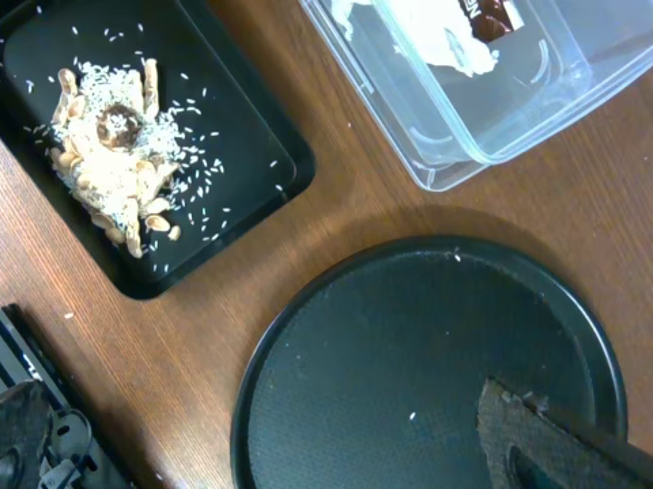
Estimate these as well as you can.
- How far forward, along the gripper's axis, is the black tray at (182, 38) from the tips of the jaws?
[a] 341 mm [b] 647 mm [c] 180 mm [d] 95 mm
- a
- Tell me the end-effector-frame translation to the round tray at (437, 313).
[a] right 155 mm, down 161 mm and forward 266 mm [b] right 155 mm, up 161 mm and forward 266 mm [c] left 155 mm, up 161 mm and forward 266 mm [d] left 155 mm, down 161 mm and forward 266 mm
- a
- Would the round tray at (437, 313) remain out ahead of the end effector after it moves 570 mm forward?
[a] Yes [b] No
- b
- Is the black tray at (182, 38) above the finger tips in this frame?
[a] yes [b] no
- a
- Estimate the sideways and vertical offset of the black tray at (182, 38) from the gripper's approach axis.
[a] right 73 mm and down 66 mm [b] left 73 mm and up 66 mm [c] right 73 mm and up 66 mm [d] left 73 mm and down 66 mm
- b
